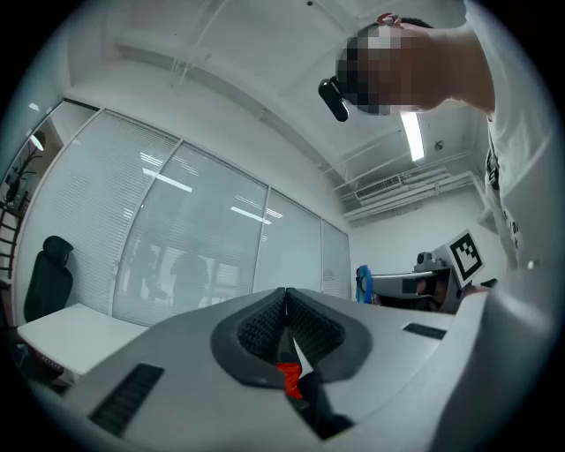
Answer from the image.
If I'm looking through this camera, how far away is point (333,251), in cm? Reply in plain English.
Point (333,251) appears at a camera distance of 213.8 centimetres.
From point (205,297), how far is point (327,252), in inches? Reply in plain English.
Measured in 3D, the distance from point (205,297) to point (327,252) is 67.9 inches.
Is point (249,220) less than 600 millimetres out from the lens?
no
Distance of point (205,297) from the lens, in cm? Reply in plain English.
From the viewpoint of this photo, point (205,297) is 83.6 centimetres away.
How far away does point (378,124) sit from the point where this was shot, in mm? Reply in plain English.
Measured from the camera, point (378,124) is 1461 millimetres away.
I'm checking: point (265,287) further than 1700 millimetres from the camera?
no
